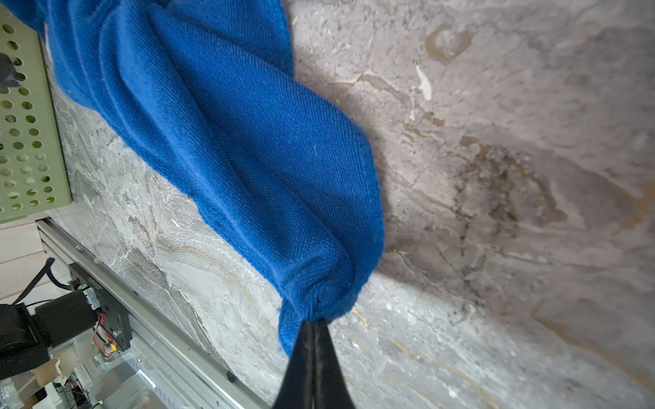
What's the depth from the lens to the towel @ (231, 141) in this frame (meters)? ~0.12 m
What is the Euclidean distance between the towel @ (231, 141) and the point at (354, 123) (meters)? ~0.06 m
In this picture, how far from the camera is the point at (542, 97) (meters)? ~0.07 m
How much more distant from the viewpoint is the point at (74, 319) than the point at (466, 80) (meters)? ~0.25 m
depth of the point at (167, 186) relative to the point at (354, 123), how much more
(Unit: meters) ~0.10 m
